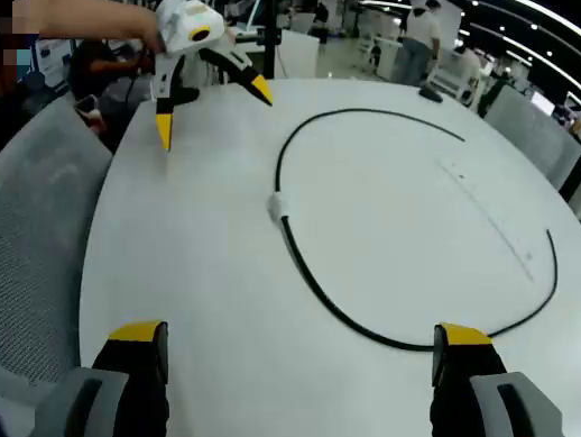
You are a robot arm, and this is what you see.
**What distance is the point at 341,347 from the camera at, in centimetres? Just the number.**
16.7

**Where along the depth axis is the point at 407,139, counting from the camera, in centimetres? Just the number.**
36.9

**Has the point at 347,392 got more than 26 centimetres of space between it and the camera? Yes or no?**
No.

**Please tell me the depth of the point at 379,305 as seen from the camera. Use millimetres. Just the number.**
192

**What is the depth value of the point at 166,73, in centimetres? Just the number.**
21.5

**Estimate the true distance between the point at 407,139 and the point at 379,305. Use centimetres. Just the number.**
30.7

